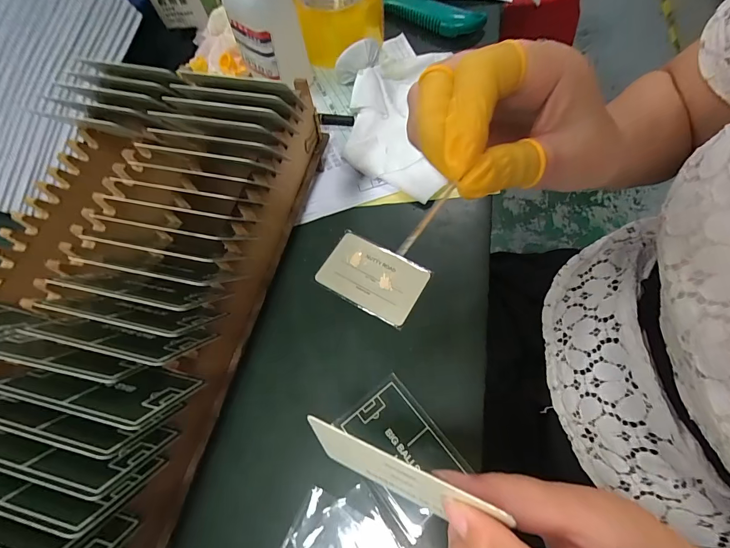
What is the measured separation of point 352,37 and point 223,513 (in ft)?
1.534

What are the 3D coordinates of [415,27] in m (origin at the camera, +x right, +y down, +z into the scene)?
(0.060, -0.295, 0.433)

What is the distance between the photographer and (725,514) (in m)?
0.260

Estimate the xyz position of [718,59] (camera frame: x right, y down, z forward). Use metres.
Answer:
(0.236, -0.143, 0.237)

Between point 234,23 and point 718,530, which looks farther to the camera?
point 234,23

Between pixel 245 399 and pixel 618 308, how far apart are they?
32.8cm

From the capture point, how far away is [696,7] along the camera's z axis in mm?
1393

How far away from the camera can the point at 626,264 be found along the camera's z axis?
0.349m

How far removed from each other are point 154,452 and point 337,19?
41.1cm

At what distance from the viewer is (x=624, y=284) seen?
13.06 inches

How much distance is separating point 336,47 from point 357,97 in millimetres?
101

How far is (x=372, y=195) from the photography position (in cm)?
34.0

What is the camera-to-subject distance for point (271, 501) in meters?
0.242

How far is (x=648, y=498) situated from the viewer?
0.292m

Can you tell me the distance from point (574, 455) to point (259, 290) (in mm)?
326

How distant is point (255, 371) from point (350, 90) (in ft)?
1.021

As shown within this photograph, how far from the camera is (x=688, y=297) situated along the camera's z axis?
21.7cm

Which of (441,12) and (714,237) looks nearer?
(714,237)

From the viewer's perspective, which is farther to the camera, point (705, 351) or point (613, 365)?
point (613, 365)

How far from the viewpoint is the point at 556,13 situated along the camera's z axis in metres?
0.923

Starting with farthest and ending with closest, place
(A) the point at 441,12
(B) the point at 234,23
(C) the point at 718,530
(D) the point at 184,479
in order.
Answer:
(A) the point at 441,12
(B) the point at 234,23
(C) the point at 718,530
(D) the point at 184,479

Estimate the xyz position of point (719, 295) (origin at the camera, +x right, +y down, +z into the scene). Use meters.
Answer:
(0.206, 0.012, 0.206)

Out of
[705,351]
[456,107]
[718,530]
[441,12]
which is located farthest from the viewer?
[441,12]
